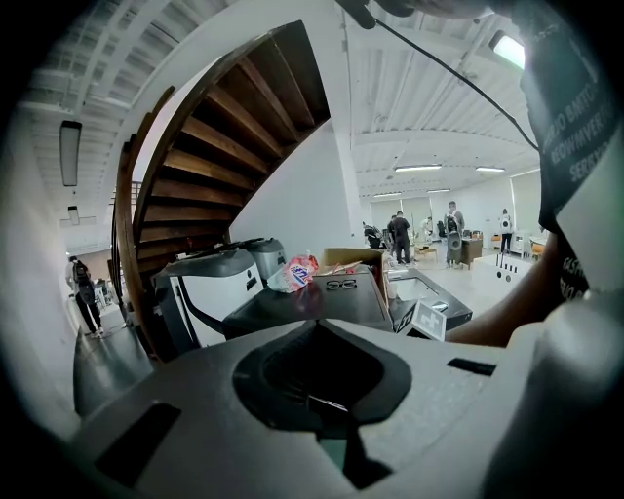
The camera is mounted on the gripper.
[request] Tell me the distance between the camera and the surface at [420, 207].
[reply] approximately 14.0ft
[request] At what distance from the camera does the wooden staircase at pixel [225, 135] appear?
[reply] approximately 3.2ft
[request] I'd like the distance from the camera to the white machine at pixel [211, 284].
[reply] approximately 2.2ft
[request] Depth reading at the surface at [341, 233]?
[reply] approximately 5.9ft
